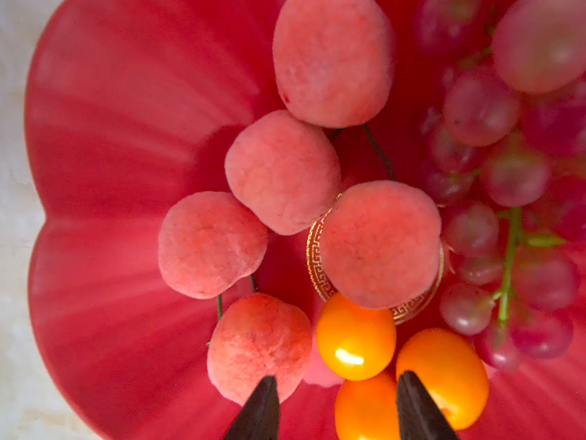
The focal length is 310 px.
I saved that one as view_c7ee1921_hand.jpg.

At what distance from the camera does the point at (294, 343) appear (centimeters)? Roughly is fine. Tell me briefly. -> Approximately 13 cm.
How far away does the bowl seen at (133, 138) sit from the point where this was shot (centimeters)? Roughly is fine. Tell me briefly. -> That's 13 cm.
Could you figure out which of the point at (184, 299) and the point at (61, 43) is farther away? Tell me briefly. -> Probably the point at (184, 299).
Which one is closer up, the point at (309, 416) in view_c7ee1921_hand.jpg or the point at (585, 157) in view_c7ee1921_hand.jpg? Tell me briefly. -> Should be the point at (585, 157) in view_c7ee1921_hand.jpg.
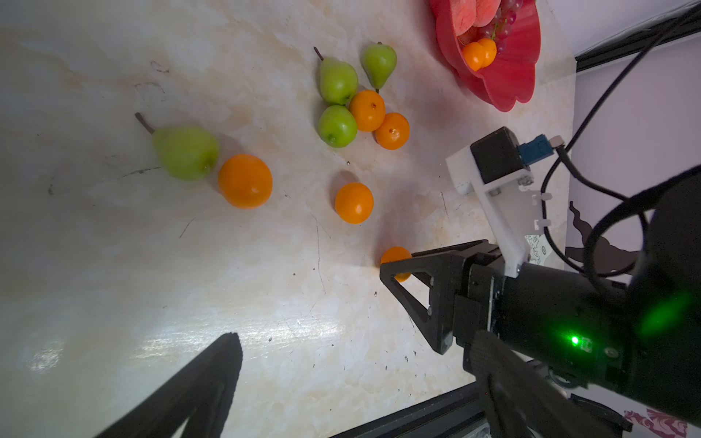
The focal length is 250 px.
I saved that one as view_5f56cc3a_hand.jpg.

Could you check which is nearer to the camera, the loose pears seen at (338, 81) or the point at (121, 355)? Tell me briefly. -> the point at (121, 355)
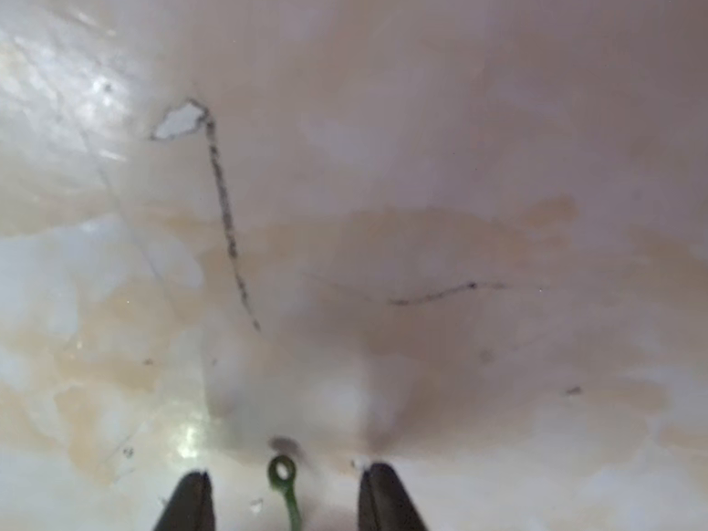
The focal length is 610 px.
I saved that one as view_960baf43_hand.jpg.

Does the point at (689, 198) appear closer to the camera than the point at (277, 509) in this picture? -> yes
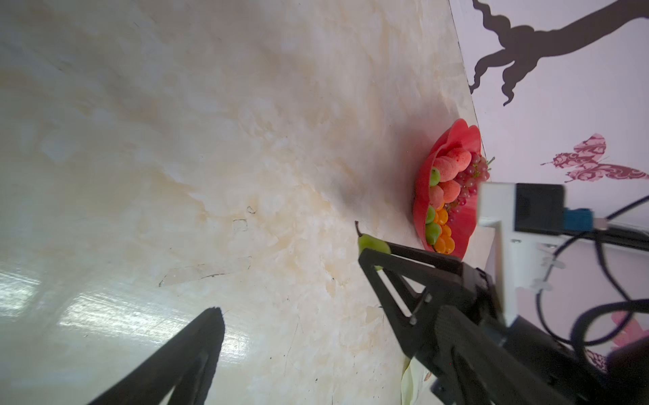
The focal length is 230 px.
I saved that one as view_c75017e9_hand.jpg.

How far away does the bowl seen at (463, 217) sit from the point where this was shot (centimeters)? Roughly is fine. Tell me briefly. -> Approximately 47 cm.
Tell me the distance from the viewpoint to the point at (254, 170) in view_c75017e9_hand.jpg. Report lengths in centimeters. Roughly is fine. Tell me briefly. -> Its depth is about 20 cm.
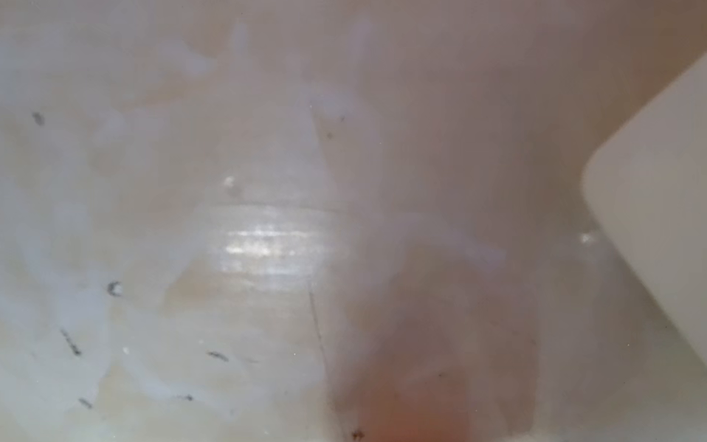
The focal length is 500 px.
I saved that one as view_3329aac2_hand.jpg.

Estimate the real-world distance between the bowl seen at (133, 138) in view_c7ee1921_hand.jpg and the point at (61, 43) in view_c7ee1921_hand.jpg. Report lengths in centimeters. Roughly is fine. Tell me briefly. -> roughly 3 cm
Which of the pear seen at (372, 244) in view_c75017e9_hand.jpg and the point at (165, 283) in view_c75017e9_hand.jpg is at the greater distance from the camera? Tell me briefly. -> The pear seen at (372, 244) in view_c75017e9_hand.jpg, it's more distant.
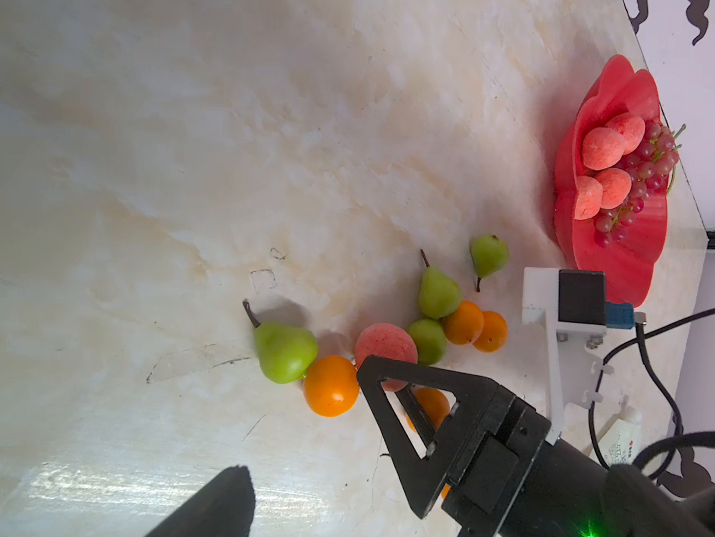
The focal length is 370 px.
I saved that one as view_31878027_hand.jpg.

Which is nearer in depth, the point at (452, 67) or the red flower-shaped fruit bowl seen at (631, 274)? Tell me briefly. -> It looks like the point at (452, 67) is nearer.
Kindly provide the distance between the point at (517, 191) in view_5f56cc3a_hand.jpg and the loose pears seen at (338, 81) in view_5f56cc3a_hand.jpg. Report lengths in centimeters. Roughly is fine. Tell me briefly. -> Estimated: 15 cm.
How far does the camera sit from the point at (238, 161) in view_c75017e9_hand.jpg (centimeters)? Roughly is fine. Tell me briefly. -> Somewhere near 19 cm.
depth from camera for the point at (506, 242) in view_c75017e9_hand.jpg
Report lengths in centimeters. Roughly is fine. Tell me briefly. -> Around 15 cm.
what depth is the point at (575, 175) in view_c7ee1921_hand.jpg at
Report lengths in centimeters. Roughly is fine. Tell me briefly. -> Estimated at 7 cm.
